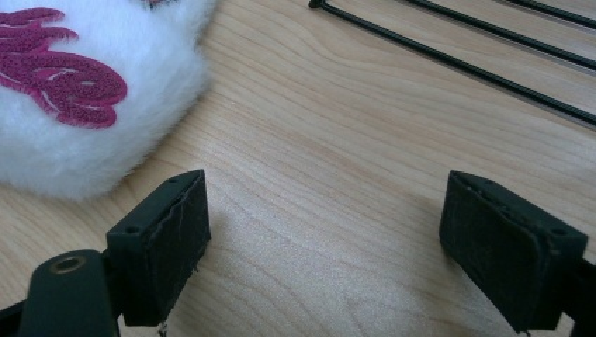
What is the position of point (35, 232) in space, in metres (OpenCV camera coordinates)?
(-0.090, 0.022, 0.104)

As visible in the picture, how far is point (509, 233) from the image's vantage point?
6.4 cm

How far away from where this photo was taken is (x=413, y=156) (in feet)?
0.383

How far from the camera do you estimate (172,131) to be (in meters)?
0.124

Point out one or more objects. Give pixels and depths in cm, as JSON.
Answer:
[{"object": "beanie", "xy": [69, 106], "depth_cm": 9.3}]

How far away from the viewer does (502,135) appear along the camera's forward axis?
0.121m

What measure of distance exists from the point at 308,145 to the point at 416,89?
5.6cm

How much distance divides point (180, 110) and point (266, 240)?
6.5 cm

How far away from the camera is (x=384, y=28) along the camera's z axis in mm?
152

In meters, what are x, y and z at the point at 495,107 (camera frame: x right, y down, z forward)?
(0.084, -0.026, 0.128)

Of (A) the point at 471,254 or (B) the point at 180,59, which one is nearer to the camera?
(A) the point at 471,254

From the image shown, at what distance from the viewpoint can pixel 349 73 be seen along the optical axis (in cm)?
13.8

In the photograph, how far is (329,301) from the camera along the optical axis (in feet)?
0.303

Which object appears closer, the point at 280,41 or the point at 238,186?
the point at 238,186

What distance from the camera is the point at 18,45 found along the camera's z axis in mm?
92

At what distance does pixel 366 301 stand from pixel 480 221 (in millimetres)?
41

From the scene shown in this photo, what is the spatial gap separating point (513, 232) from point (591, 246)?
6.4cm

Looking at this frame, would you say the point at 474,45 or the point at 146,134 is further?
the point at 474,45
